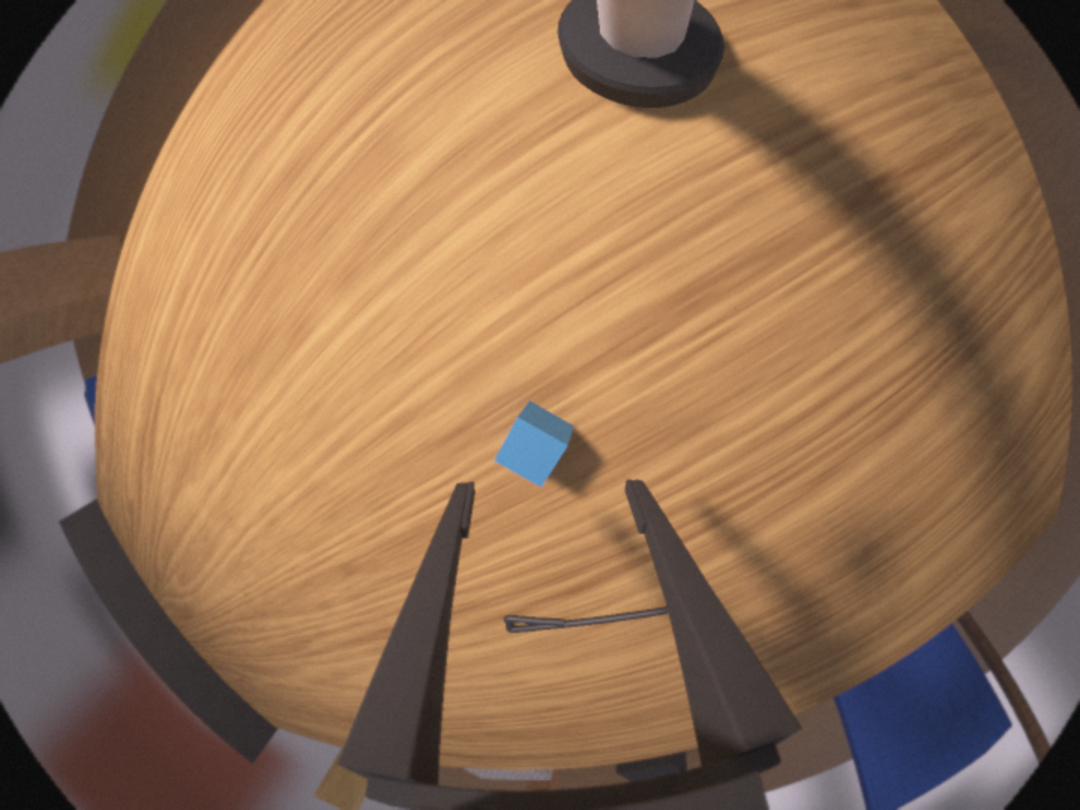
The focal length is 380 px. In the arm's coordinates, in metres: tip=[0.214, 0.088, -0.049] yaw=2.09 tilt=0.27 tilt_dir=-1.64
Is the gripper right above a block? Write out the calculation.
Block: at (534, 443)
Where the gripper would land: (565, 444)
Error right in the image: about -0.016 m
Error up in the image: about -0.001 m
Image right, in the arm's axes = (cos(yaw), sin(yaw)) = (cos(2.09), sin(2.09)) = (-0.496, 0.868)
Image up, in the arm's axes = (-sin(yaw), cos(yaw)) = (-0.868, -0.496)
Move = error right * image right + error up * image up = -0.016 * (-0.496, 0.868) + (-0.001) * (-0.868, -0.496) = (0.009, -0.013) m
Goal = tip + move = (0.214, 0.088) + (0.009, -0.013) = (0.223, 0.075) m
Length of the move = sqrt(0.009^2 + (-0.013)^2) = 0.016 m
Lined up (within 0.02 m)? 0.016 < 0.02, so yes
